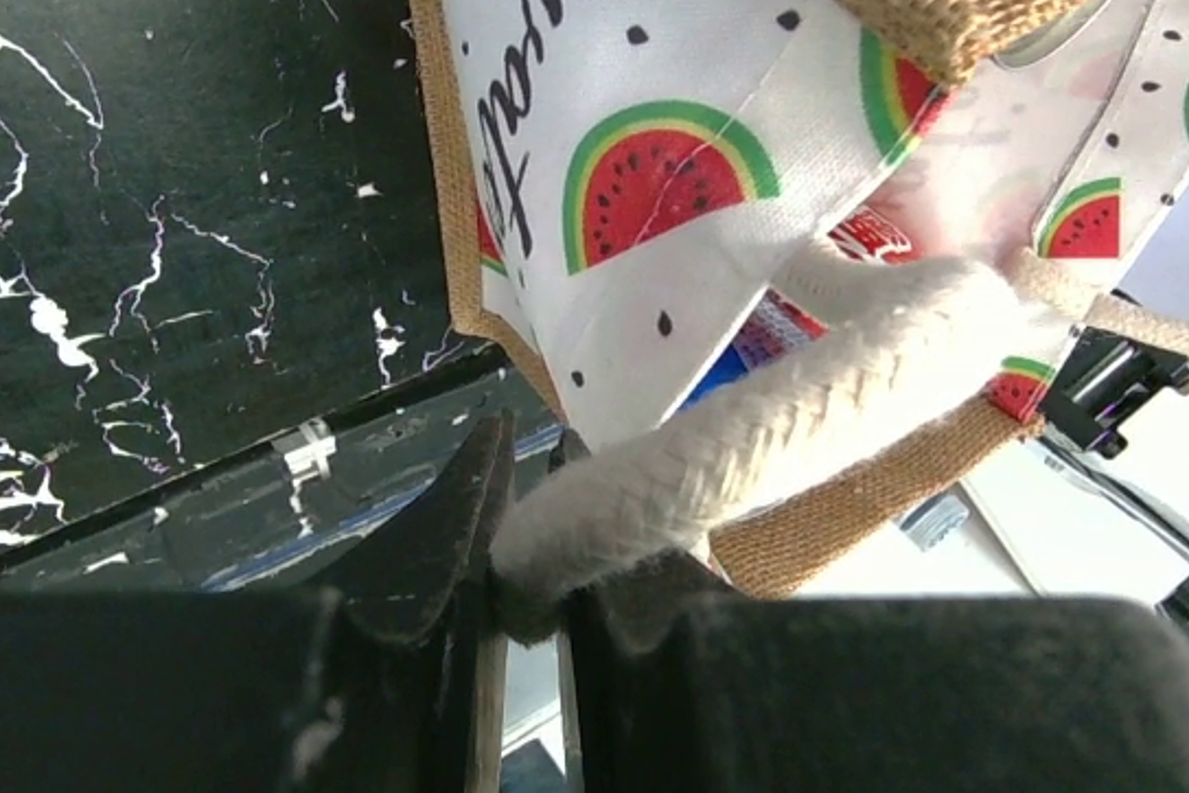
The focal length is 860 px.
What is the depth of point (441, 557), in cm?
8.4
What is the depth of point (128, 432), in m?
0.280
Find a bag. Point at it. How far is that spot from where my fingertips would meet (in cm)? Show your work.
Where the fingertips would meet: at (530, 435), depth ≈ 14.9 cm
Bag: at (734, 33), depth ≈ 13.7 cm
Forward = object depth - fingertip depth = 13.7 - 14.9 = -1.2 cm
Right of the fingertips ≈ 3.3 cm
Down from the fingertips ≈ -6.6 cm
Distance = sqrt(forward^2 + right^2 + down^2) = sqrt((-1.2)^2 + 3.3^2 + (-6.6)^2) = 7.5 cm
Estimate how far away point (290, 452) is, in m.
0.339
